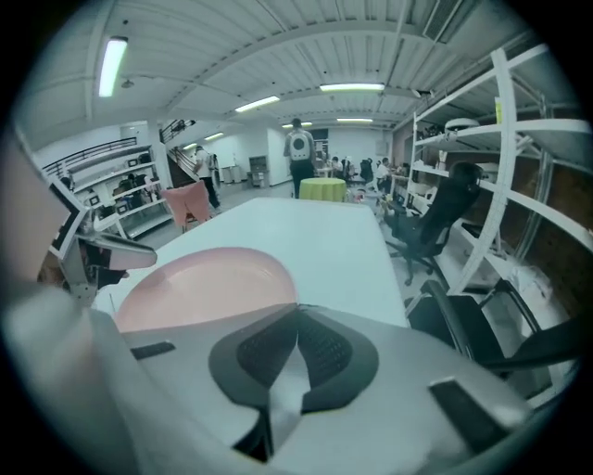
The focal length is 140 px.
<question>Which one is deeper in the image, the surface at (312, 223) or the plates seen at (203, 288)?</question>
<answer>The surface at (312, 223) lies farther out.</answer>
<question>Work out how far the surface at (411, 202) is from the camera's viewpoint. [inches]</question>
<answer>Roughly 105 in from the viewpoint.</answer>
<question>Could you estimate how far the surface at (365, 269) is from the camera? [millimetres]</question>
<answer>The surface at (365, 269) sits about 251 mm away.</answer>
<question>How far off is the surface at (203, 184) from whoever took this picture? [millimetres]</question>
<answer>About 1755 mm from the camera.</answer>
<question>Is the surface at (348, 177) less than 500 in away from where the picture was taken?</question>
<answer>Yes</answer>
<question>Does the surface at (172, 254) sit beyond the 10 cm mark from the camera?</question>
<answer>Yes</answer>
